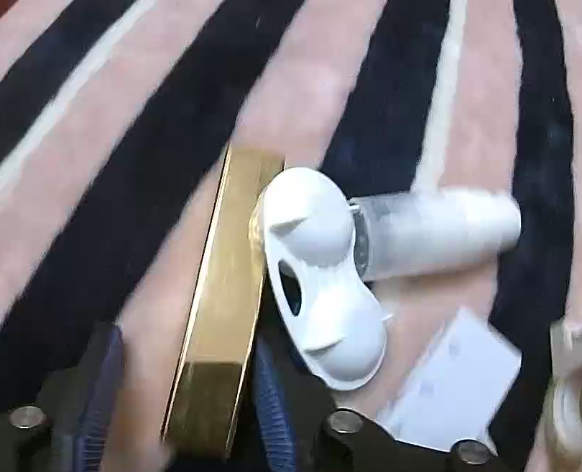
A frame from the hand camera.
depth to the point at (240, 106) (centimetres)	15
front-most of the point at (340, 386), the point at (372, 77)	point at (340, 386)
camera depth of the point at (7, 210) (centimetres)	13
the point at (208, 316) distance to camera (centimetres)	11
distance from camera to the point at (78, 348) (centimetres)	11
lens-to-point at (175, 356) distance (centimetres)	12
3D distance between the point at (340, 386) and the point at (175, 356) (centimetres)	5
